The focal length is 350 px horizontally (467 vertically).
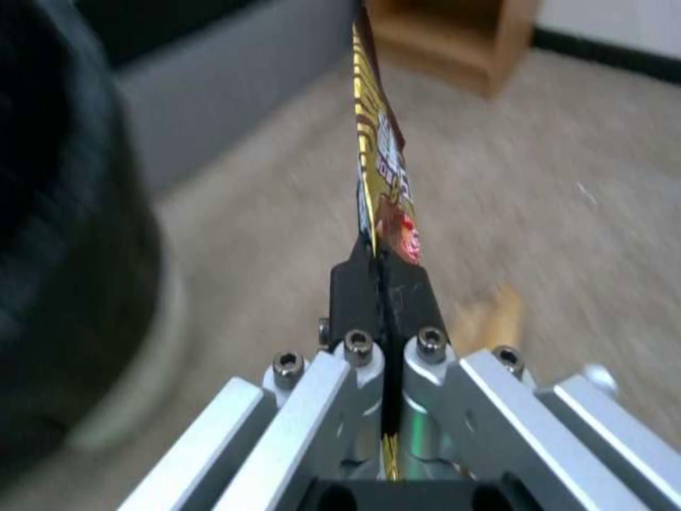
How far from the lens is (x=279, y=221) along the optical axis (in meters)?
0.656

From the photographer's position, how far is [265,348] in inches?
19.82

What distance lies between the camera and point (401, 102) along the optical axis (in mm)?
888

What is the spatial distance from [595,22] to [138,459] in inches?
49.75

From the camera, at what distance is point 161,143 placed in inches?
26.84

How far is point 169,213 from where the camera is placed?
26.82 inches

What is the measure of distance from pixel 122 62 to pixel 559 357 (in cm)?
80.6

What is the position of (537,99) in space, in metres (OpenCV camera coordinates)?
(0.493, -0.304, 0.875)

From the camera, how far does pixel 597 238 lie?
60.4cm

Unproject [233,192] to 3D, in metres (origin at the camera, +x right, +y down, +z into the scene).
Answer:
(-0.230, -0.101, 0.710)

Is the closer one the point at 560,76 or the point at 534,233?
the point at 534,233

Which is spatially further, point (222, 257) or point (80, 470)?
point (222, 257)

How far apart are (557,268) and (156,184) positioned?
2.504 feet

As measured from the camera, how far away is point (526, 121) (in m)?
0.820

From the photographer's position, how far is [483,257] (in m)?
0.588

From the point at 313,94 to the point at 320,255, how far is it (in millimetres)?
460

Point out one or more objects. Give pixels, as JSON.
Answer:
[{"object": "long gold-brown wrapper", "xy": [380, 156]}]

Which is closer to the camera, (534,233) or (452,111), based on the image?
(534,233)
